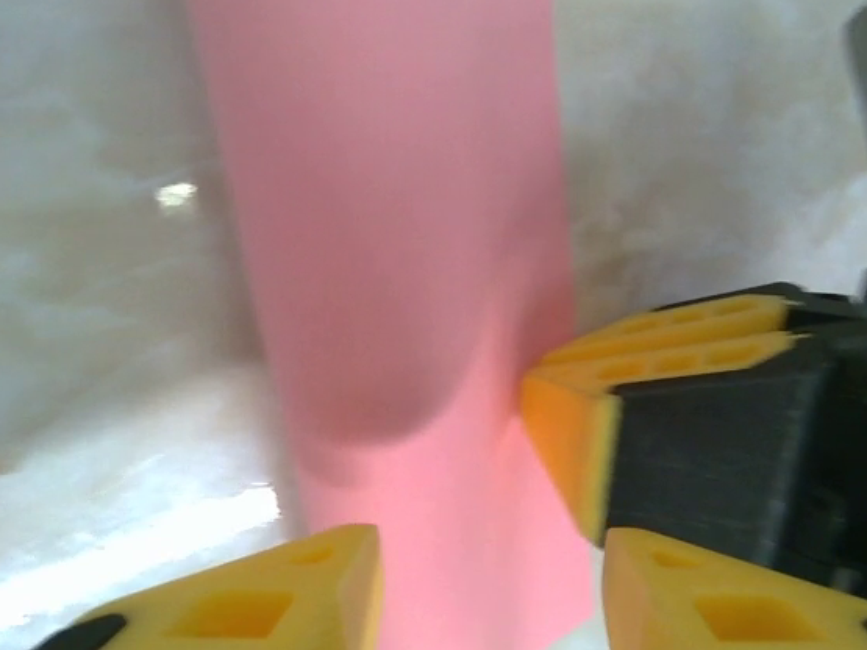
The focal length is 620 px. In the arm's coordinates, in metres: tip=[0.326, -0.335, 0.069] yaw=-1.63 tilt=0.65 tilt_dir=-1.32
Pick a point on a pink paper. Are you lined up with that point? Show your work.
Pink paper: at (381, 78)
Going straight down, the gripper lands at: (350, 432)
Offset right in the image ~ 0.011 m
Offset up in the image ~ 0.074 m
Image right, in the arm's axes = (cos(yaw), sin(yaw)) = (cos(-1.63), sin(-1.63)) = (-0.059, -0.998)
Image up, in the arm's axes = (-sin(yaw), cos(yaw)) = (0.998, -0.059)
Move = offset right * image right + offset up * image up = 0.011 * (-0.059, -0.998) + 0.074 * (0.998, -0.059) = (0.073, -0.015) m
New position = tip + move = (0.326, -0.335) + (0.073, -0.015) = (0.399, -0.350) m
Length of the move = sqrt(0.073**2 + (-0.015)**2) = 0.075 m
Lined up (within 0.02 m)? 0.075 >= 0.02, so no
